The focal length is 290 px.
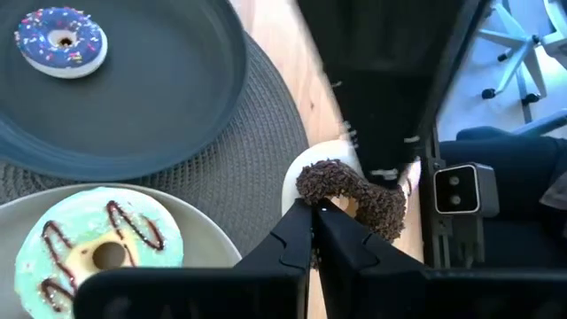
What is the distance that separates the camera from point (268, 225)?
23.1 centimetres

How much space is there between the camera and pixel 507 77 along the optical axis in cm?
191.1

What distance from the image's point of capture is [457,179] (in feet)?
0.871

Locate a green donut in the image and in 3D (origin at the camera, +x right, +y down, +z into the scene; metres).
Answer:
(97, 250), at (-0.109, 0.051, 0.165)

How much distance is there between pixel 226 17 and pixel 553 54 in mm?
2087

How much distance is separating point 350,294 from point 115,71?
0.765 ft

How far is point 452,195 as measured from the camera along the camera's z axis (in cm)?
26.7

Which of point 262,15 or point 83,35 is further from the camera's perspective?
point 262,15

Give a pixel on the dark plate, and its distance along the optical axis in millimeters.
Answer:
(177, 105), 227 millimeters

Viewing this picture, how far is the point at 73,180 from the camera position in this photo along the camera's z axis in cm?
17.2

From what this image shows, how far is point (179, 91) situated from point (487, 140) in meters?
0.846

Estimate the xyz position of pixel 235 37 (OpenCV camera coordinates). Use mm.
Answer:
(-43, -106, 244)

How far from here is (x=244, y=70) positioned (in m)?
0.237

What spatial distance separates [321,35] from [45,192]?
186 millimetres

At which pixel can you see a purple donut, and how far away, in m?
(60, 40), 0.195 m

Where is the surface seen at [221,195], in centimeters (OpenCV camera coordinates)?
(-5.1, 2.6, 22.4)

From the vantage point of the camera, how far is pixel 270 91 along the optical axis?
10.40 inches

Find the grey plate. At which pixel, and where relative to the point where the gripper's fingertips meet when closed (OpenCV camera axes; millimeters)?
(208, 232), offset (-64, 30, 89)

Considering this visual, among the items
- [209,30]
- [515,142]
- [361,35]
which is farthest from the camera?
[515,142]

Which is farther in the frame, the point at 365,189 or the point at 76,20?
the point at 76,20

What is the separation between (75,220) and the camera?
157 mm
